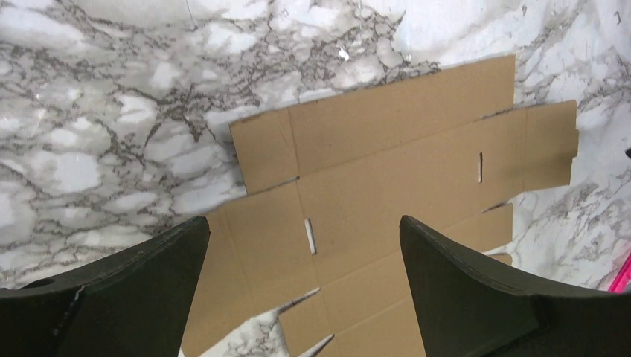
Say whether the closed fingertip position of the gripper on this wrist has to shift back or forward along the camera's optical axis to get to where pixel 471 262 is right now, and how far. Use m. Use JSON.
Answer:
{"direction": "back", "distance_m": 0.058}

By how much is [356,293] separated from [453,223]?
11.3cm

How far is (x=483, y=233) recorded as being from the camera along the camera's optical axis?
322 millimetres

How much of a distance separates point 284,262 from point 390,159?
0.368 feet

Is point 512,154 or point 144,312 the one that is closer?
point 144,312

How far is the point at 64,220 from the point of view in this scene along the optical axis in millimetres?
169

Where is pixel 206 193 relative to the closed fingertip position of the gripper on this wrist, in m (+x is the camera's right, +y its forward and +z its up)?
(-0.061, 0.048, 0.012)

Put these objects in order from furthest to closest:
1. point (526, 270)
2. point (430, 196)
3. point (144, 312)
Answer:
point (526, 270), point (430, 196), point (144, 312)

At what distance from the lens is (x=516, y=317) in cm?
6.4

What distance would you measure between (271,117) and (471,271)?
0.492 ft

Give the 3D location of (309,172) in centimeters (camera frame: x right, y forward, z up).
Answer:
(-0.6, 22.3, 0.6)

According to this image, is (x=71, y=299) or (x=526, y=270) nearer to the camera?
(x=71, y=299)

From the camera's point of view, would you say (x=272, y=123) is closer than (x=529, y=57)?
Yes

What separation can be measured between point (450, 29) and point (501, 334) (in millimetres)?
244

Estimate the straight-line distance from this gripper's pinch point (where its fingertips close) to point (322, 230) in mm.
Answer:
92

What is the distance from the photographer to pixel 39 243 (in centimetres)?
16.6

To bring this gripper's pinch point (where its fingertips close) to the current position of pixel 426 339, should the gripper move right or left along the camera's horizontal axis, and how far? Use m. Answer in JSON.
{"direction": "right", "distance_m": 0.046}

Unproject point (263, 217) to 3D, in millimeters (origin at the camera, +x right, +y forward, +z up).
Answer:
(-37, 217, -24)

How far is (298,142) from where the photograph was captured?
0.213 metres

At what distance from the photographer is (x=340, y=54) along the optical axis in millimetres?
214

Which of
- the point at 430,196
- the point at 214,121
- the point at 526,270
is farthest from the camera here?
the point at 526,270

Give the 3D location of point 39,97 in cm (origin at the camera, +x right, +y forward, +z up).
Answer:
(-13.4, 15.3, 4.1)

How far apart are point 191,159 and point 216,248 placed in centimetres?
6.0

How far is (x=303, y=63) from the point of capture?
0.205 m

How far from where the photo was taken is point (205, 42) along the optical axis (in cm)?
17.8

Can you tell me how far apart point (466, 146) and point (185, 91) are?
23.1 centimetres

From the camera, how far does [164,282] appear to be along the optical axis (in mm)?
106
